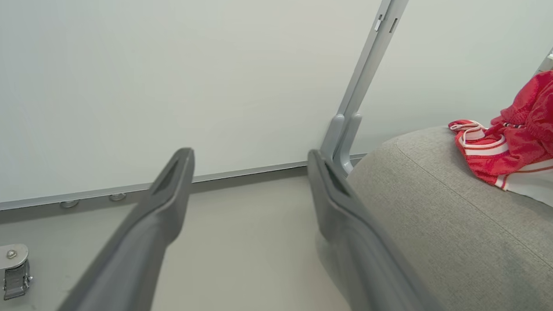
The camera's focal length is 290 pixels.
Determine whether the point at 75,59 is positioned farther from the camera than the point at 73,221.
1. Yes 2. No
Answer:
2
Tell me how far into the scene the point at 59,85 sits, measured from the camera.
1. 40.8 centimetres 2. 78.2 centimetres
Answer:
1
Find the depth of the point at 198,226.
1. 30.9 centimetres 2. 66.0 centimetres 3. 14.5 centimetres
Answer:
2
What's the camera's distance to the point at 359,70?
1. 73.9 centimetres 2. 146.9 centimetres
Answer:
1
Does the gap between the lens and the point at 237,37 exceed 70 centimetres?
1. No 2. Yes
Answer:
1
